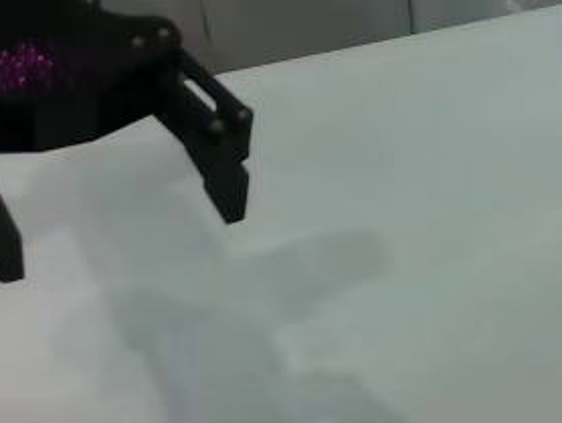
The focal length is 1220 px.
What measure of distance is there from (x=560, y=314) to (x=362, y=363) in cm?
8.8

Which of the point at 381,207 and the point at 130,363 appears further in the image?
the point at 381,207

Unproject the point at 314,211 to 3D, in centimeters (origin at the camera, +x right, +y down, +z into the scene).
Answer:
(1.6, 0.0, 61.7)

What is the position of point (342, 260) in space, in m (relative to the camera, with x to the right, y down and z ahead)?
(0.028, 0.023, 0.573)

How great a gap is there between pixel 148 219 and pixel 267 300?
4.21 inches

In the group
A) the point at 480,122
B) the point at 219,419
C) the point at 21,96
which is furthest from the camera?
the point at 480,122

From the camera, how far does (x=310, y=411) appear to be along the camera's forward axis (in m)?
0.480

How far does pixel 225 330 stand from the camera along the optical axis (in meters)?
0.538

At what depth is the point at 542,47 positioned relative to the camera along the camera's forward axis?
2.480 ft

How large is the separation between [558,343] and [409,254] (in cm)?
10.0

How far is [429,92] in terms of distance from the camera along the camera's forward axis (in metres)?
0.719

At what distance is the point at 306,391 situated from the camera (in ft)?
1.614

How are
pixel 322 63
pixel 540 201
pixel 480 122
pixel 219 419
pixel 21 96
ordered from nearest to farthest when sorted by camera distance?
pixel 21 96, pixel 219 419, pixel 540 201, pixel 480 122, pixel 322 63

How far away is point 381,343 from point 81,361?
5.02 inches

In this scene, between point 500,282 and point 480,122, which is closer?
point 500,282

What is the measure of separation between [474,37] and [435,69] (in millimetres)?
54

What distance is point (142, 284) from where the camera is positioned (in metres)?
0.581

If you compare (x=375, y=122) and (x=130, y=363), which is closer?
(x=130, y=363)

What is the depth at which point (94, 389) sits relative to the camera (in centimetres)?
51.5

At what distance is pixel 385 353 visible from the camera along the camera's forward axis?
19.92 inches

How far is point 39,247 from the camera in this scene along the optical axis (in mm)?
623

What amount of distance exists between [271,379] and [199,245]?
0.119 m

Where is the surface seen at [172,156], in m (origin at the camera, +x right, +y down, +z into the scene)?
(-0.059, -0.030, 0.693)
